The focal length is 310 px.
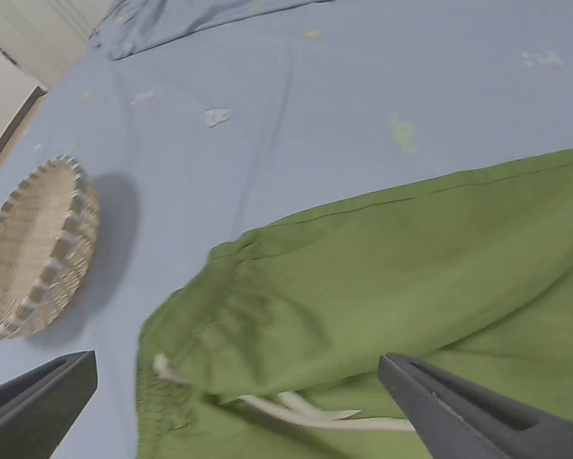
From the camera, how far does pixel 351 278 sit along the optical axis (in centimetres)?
23.8

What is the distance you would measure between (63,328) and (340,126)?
1.381ft

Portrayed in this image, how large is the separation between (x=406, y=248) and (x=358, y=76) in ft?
0.730

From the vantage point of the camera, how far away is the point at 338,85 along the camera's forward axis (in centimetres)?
35.2

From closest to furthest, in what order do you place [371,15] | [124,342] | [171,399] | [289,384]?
1. [289,384]
2. [171,399]
3. [124,342]
4. [371,15]

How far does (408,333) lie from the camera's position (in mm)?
180

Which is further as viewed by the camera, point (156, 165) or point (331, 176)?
point (156, 165)

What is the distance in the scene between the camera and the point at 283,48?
0.423 meters

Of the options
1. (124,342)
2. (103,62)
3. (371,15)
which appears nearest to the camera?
(124,342)

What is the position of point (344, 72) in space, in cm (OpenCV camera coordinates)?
(7.6, -19.1, 35.8)

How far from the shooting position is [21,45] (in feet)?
4.003

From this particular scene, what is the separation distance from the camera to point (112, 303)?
0.322 m

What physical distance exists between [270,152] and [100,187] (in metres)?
0.290

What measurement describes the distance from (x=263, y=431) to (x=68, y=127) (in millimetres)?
741

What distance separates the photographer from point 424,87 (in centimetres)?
31.0

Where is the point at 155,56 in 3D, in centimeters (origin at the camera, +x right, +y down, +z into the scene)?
(-28.0, -38.5, 58.5)

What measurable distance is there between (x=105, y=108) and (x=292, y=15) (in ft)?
1.390

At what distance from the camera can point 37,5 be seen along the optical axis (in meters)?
0.989

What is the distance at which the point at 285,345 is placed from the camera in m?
0.215

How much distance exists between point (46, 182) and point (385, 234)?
1.656 ft

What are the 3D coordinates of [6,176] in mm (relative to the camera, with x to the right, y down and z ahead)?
(-767, -138, 635)

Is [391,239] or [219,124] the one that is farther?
[219,124]
